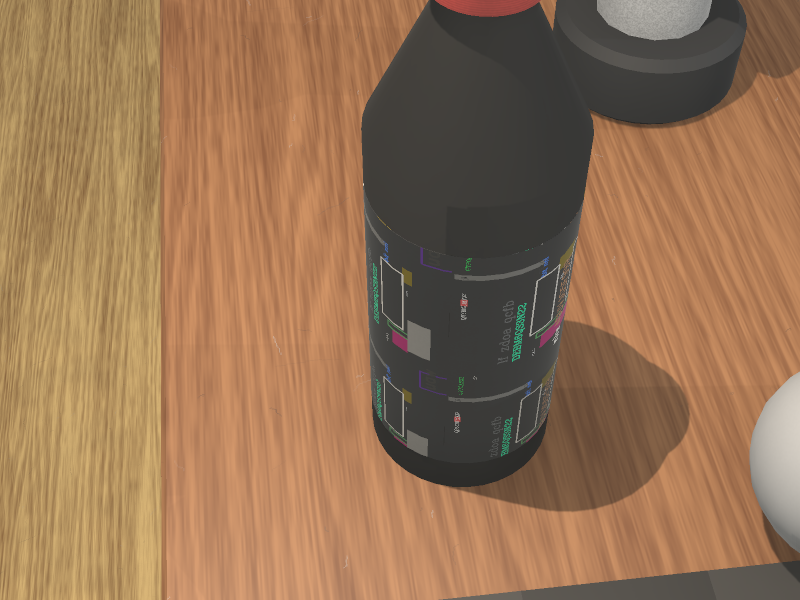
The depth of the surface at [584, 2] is 503 mm.
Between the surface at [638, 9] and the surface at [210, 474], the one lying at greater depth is the surface at [638, 9].
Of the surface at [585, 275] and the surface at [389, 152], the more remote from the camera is the surface at [585, 275].
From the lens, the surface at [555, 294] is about 326 mm away.
